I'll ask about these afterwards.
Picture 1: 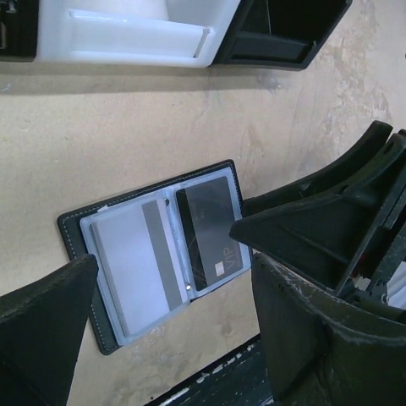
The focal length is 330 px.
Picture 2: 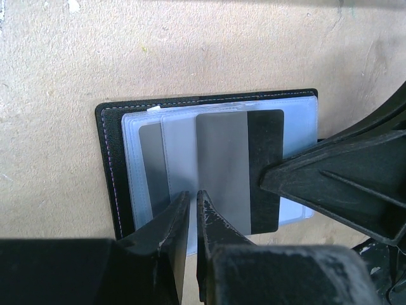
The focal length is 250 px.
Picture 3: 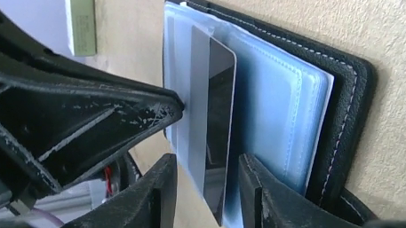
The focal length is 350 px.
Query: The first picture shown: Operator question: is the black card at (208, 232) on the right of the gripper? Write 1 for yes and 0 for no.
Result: 1
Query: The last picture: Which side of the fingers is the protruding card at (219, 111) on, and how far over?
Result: Probably 0.5 centimeters right.
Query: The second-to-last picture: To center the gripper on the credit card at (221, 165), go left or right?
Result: Hmm, right.
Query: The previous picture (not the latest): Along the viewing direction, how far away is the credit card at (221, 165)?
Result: I'd say 15.4 centimeters.
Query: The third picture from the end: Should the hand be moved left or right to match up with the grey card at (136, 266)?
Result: Pretty sure it's left.
